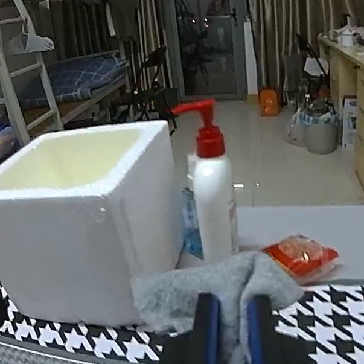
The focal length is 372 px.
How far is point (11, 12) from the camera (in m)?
2.73
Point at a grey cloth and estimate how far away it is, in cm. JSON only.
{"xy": [231, 294], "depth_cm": 12.8}
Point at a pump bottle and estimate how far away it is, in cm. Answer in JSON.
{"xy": [212, 189], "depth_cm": 34.3}
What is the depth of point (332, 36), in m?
2.81
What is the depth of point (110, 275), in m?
0.31
